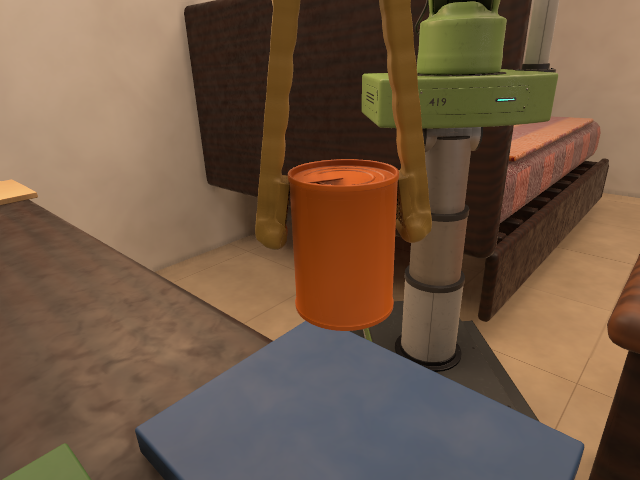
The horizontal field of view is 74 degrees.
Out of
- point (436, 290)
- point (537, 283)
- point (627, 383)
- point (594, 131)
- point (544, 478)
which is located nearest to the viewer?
point (544, 478)

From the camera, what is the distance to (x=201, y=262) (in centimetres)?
247.0

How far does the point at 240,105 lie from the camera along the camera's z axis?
2070 millimetres

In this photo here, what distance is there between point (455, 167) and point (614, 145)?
123.13 inches

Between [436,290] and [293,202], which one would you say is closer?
[293,202]

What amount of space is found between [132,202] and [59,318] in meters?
1.774

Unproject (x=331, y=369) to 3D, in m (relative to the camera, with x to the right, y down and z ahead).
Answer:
(0.011, 0.124, 0.403)

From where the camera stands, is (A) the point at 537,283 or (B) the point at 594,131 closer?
(A) the point at 537,283

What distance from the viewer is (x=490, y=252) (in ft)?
4.788

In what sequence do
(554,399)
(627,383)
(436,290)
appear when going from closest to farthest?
(627,383)
(436,290)
(554,399)

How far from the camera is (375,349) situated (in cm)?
42.9

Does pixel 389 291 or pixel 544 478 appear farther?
pixel 544 478

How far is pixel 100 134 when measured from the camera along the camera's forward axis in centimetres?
198.9

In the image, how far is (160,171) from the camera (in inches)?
88.83

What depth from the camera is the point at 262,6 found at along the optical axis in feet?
5.831

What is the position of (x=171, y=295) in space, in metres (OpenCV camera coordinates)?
(-0.211, 0.079, 0.599)

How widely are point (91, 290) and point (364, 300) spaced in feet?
1.739

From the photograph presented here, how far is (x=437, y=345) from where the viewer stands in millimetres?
1185

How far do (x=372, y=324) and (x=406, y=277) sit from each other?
0.957 m

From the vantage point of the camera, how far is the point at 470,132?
985 millimetres

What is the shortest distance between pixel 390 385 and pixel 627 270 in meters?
2.417

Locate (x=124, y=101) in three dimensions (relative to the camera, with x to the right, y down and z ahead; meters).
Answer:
(-0.945, -0.669, 2.034)

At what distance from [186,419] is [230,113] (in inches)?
78.30
